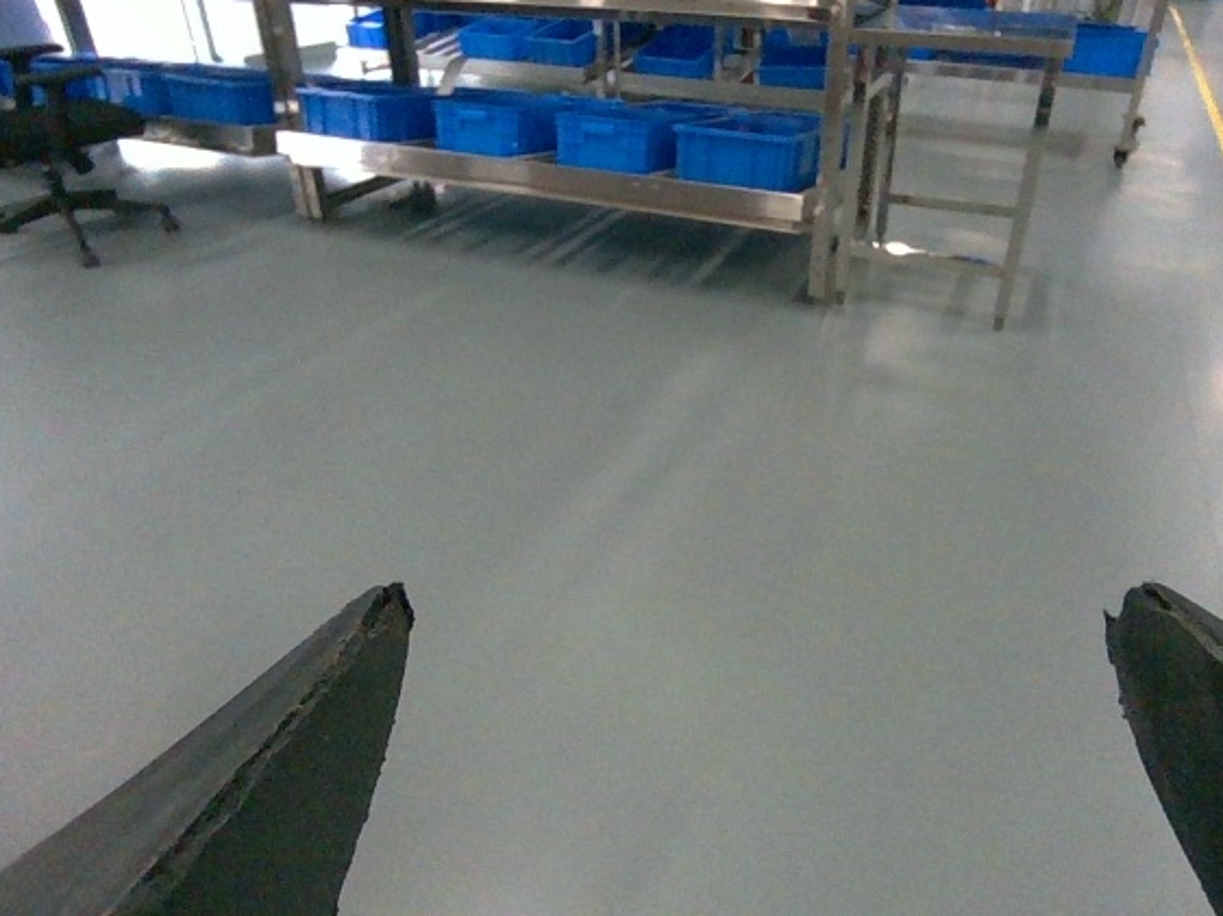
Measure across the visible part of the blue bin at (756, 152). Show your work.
Physical size ~ 39.8 cm
Edge pixels: (677, 152), (819, 152)
Apparent size = 819 - 677 = 142 px
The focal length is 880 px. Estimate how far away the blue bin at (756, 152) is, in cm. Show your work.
Distance = focal length * physical size / apparent size = 880 * 39.8 / 142 = 246.6 cm
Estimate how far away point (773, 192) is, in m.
2.37
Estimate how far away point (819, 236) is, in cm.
250.4
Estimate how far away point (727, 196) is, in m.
2.42
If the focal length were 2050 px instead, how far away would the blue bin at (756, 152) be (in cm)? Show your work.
Distance = focal length * physical size / apparent size = 2050 * 39.8 / 142 = 574.6 cm
